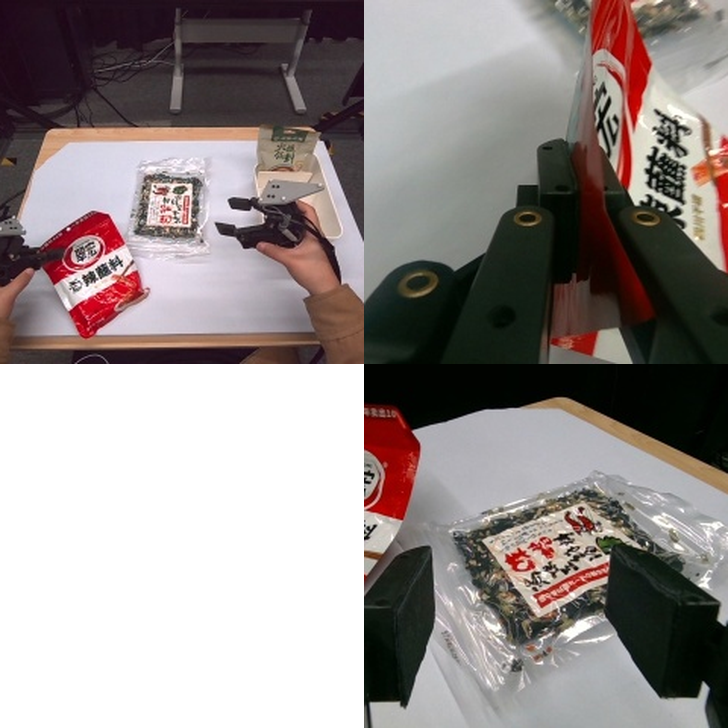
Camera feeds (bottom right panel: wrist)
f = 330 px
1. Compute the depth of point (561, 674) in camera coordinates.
Approximately 236 mm.
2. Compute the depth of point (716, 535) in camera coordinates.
Approximately 318 mm.
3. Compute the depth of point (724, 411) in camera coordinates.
Approximately 1481 mm.
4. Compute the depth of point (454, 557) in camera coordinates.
Approximately 296 mm.
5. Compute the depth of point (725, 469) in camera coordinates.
Approximately 1735 mm.
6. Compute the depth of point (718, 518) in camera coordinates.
Approximately 378 mm.
